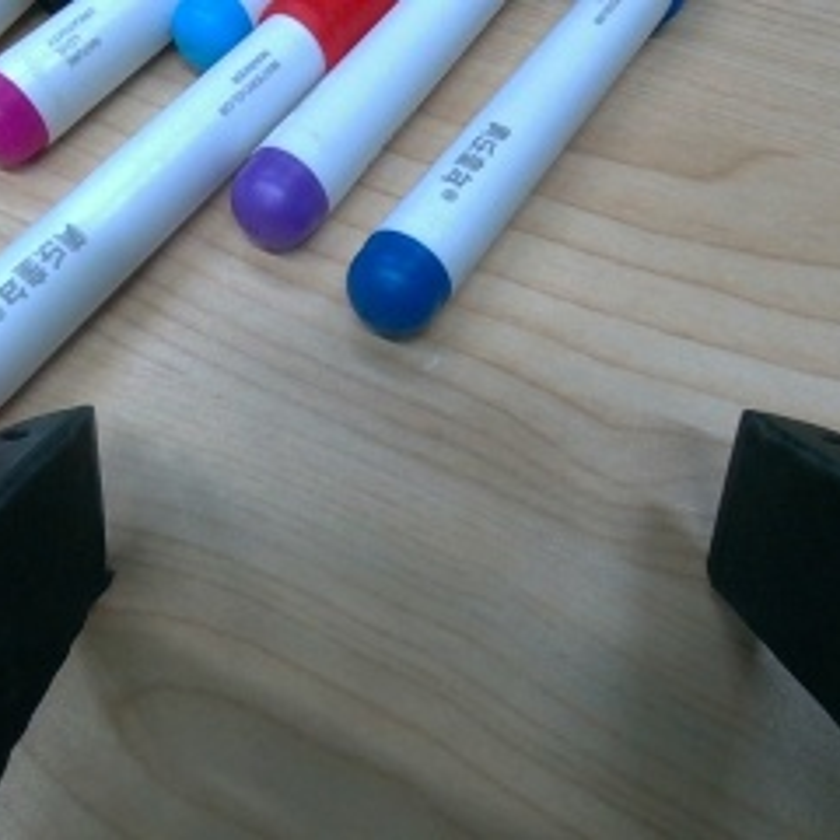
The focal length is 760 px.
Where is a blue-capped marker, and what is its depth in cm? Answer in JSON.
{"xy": [421, 253], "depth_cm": 10.7}
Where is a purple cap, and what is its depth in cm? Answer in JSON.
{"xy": [278, 197], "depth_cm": 11.5}
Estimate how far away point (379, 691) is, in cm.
9.4
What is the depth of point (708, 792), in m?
0.088
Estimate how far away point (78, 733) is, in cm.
9.2
